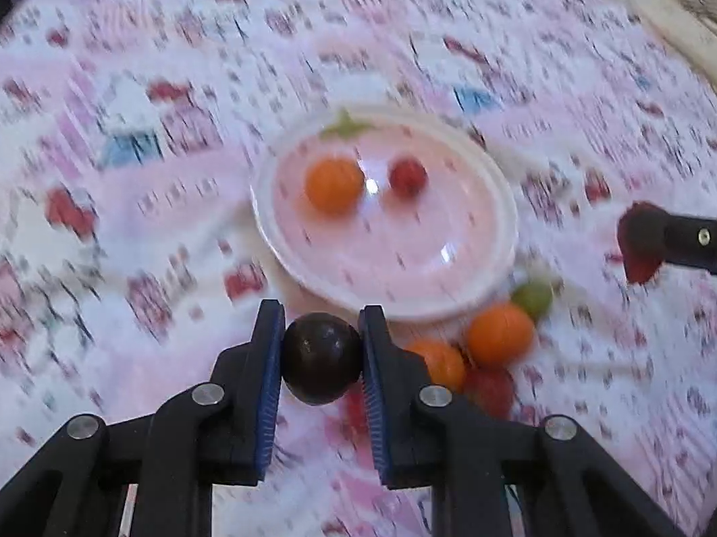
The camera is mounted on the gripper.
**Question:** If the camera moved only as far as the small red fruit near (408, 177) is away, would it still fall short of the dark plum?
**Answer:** no

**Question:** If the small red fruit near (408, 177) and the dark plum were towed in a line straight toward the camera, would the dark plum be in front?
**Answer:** yes

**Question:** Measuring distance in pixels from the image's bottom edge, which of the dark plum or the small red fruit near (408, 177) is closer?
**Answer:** the dark plum

